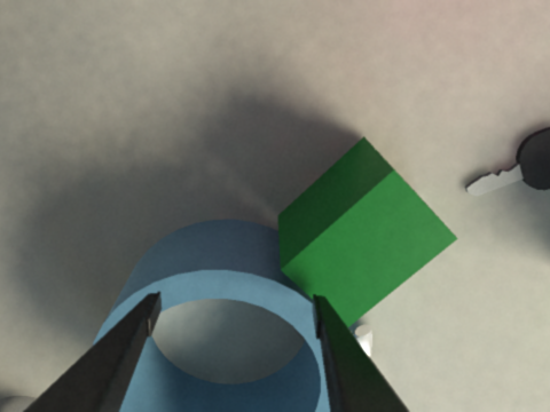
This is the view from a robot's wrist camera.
The estimated depth of the spot at pixel <24, 72> from the camera is 193 millimetres.
The range from the camera to the key @ <537, 163> is 205 millimetres.
As far as I can tell, the block @ <358, 234> is 163 millimetres from the camera.
